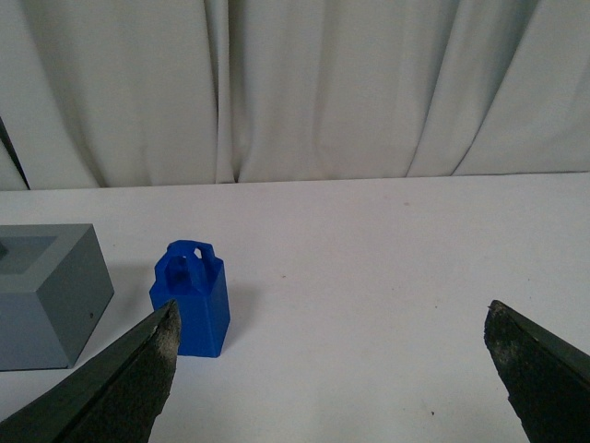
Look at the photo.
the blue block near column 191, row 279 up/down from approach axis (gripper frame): 10 centimeters down
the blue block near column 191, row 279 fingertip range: 19 centimeters
